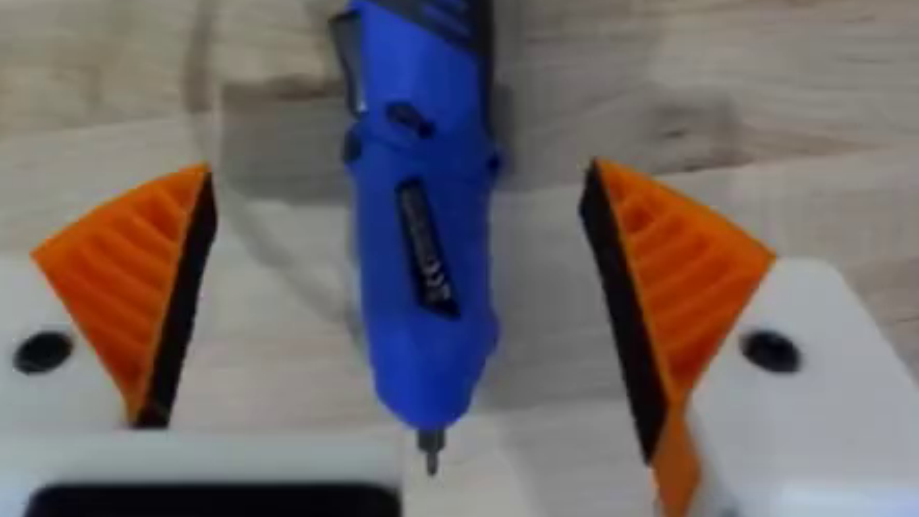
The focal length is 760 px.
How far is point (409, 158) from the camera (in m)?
0.25
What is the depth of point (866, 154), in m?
0.29
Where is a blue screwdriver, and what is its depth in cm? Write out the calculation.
Pixel: (411, 28)
Edge pixels: (342, 156), (495, 150)
Apparent size = √((495 − 342)² + (156 − 150)²) = 153 px
Real size ≈ 5.2 cm
Depth = focal length × real size ÷ apparent size = 760 × 5.2 ÷ 153 = 25.8 cm
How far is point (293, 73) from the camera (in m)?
0.28
